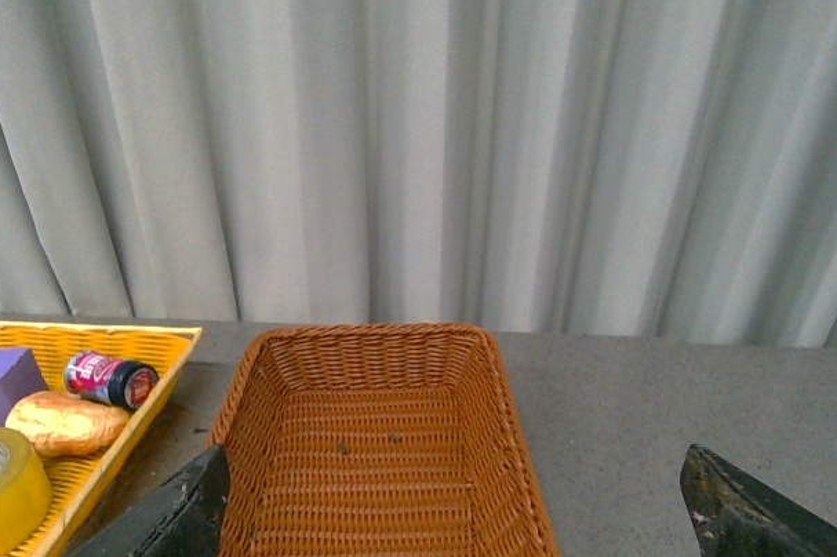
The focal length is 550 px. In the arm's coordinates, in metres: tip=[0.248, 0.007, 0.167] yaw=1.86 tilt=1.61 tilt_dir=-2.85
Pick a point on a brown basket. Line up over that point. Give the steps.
Brown basket: at (388, 535)
Spot straight below the gripper: below the picture
Gap right in the picture ~ -0.025 m
Gap up in the picture ~ 0.209 m
Picture right, in the arm's axes = (cos(yaw), sin(yaw)) = (cos(1.86), sin(1.86)) = (-0.285, 0.958)
Picture up, in the arm's axes = (-sin(yaw), cos(yaw)) = (-0.958, -0.285)
Move = gap right * picture right + gap up * picture up = -0.025 * (-0.285, 0.958) + 0.209 * (-0.958, -0.285) = (-0.193, -0.084) m
Goal = tip + move = (0.248, 0.007) + (-0.193, -0.084) = (0.055, -0.077) m
Length of the move = sqrt((-0.193)**2 + (-0.084)**2) = 0.210 m
Lined up to begin with (within 0.02 m)? 0.210 >= 0.02, so no
